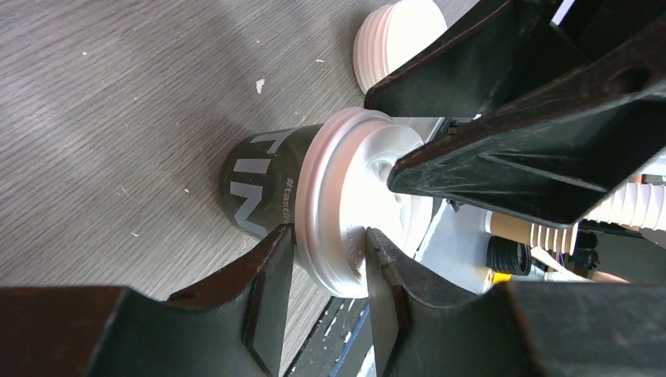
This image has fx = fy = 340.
If you stretched a string from the spot at (368, 280) straight to the spot at (339, 97), how long would it be? In cm, please. Return JSON.
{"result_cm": 20.0}

Say the depth of the spot at (368, 280). In cm, please. Return JSON.
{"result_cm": 12.4}

What's the depth of the spot at (339, 97) in this frame? In cm, please. Return JSON.
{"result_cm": 28.9}

